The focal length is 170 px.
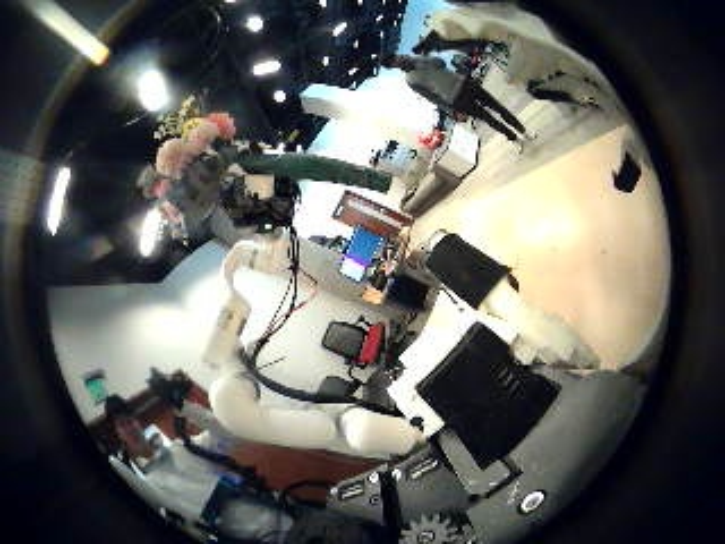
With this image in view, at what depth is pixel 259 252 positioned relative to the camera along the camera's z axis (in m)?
0.439

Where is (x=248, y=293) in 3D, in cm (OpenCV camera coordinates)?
(-152.8, 35.6, 211.3)

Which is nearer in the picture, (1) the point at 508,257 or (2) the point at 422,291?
(1) the point at 508,257

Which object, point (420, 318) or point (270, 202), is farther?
point (420, 318)

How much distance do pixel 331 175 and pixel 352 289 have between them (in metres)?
2.753

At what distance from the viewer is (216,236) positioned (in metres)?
2.559

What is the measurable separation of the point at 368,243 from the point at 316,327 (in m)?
1.393

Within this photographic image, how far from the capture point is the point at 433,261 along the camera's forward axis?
29.1cm

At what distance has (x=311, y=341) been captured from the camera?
2.156 metres

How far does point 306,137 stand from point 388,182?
5527 mm

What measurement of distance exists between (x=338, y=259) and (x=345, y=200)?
2108 mm

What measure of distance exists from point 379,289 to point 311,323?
1.428 m

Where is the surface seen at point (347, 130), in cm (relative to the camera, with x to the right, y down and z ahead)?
(-28.8, -394.9, 405.7)

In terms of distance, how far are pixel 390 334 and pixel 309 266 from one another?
1.759 metres

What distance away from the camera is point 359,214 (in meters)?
4.291

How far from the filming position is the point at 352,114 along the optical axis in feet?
9.119

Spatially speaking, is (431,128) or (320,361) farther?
(431,128)

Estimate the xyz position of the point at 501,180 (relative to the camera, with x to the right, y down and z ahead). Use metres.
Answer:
(1.583, -0.965, 1.374)

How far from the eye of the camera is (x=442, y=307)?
621 millimetres

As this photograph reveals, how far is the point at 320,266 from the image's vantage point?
284.8 cm

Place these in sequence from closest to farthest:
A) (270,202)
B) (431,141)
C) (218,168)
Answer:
(218,168) < (270,202) < (431,141)

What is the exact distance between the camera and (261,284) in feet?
7.638

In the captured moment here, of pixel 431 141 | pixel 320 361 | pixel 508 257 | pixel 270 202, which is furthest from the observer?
pixel 431 141
